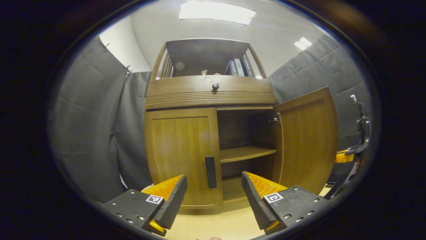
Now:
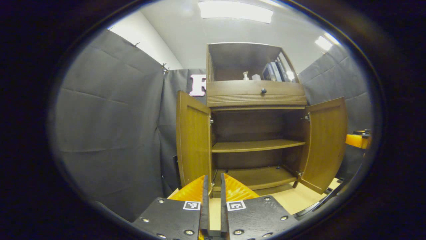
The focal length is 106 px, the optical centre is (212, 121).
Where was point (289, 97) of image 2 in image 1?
[251, 94]
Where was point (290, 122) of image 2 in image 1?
[256, 126]
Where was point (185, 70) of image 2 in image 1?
[147, 72]
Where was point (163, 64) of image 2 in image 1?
[128, 67]
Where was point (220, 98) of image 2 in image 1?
[159, 99]
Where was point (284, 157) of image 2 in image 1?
[253, 166]
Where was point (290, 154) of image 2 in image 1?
[259, 162]
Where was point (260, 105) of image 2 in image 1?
[209, 105]
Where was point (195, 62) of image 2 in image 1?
hidden
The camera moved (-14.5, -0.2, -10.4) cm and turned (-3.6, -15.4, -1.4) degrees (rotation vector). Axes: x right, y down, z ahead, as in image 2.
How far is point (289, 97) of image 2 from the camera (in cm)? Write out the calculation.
In image 1: (251, 94)
Lens distortion: too large to triangulate
Estimated depth: about 47.2 cm
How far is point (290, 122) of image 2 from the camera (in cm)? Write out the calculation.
In image 1: (256, 126)
Lens distortion: too large to triangulate
Estimated depth: about 66.8 cm
